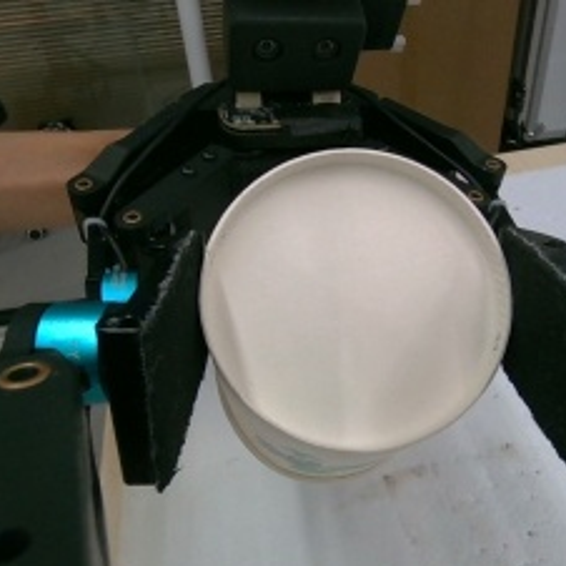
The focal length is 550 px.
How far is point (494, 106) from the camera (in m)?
1.881
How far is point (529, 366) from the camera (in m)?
0.091
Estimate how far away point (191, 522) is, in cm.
27.8
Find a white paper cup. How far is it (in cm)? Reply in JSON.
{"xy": [356, 284], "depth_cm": 9.7}
